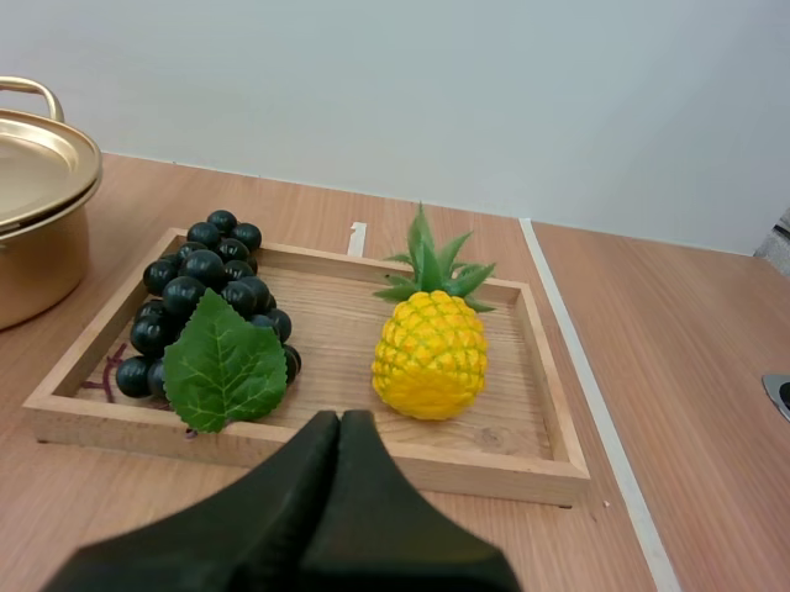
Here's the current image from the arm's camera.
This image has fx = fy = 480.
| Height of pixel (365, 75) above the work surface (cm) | 10.9 |
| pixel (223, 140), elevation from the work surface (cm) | 3.0 |
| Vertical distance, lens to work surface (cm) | 21.5 |
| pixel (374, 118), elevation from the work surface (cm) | 7.3 |
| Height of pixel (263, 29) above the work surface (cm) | 13.1 |
